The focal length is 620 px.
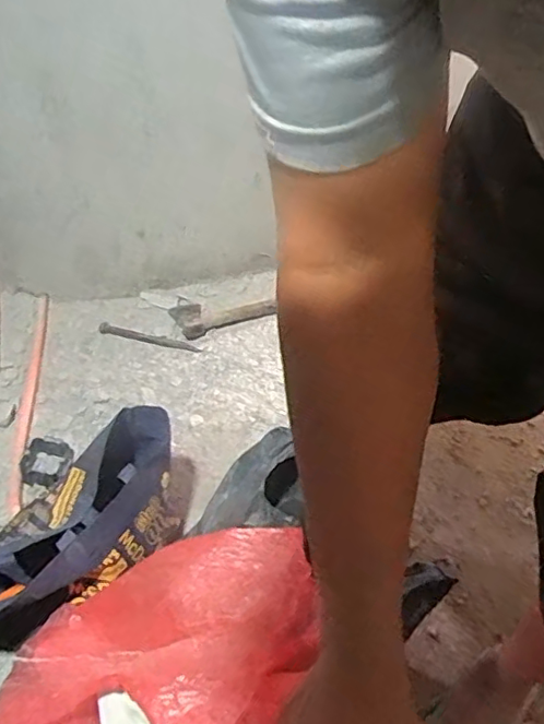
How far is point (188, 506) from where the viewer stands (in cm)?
105.8

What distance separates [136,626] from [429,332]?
47.6 cm

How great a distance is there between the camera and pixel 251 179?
129.4cm

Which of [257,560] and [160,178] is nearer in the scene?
[257,560]

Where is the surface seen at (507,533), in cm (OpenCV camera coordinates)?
(38.9, 28.3, 102.4)

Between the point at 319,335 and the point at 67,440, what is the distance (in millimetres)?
893

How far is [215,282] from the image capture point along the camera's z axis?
1449 mm

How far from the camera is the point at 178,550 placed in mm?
681

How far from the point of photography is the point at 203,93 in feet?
3.710

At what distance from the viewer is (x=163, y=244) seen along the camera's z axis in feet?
4.287

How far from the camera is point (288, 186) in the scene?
31.1 centimetres

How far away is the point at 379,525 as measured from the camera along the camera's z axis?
0.364m

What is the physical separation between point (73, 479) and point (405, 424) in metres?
0.641

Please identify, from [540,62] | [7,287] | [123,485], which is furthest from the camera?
[7,287]

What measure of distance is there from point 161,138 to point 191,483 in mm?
627

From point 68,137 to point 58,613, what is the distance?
821 mm

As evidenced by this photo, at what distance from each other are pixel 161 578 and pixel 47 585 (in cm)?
15.7

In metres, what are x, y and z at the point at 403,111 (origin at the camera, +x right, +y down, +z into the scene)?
(0.057, -0.108, 0.265)

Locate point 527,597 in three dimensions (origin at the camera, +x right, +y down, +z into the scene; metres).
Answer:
(0.390, 0.360, 0.947)

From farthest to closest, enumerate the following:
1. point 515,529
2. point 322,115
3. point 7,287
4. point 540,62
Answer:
point 7,287, point 515,529, point 322,115, point 540,62

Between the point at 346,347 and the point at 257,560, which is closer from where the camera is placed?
the point at 346,347

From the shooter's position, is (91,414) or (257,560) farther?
(91,414)

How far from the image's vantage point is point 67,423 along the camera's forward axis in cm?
115.1
